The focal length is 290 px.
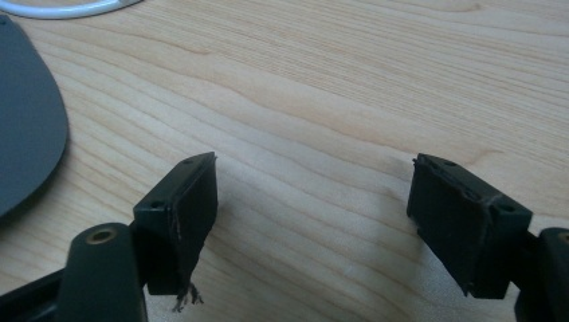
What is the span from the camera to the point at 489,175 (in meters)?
0.11

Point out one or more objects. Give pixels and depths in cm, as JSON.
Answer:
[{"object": "visor", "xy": [27, 121], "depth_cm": 12.2}]

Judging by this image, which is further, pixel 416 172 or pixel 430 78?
pixel 430 78

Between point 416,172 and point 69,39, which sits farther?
point 69,39

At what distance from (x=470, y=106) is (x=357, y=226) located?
0.08 m

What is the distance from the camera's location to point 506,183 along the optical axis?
0.11m

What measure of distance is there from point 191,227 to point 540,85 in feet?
0.54

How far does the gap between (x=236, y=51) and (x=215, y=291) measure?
11.1cm

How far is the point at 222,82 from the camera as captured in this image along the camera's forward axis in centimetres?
13.7

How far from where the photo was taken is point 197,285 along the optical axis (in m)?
0.10

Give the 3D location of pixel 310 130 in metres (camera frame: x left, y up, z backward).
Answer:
(-0.011, 0.013, -0.124)

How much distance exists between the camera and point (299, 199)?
11.0 cm

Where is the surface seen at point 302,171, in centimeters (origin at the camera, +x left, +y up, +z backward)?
(-0.7, -0.4, -11.5)

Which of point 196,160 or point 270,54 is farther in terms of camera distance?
point 270,54

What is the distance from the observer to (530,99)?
0.433ft

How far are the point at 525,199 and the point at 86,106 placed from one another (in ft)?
0.61

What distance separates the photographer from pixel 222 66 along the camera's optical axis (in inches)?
5.60

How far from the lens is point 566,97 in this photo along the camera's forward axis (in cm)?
13.3
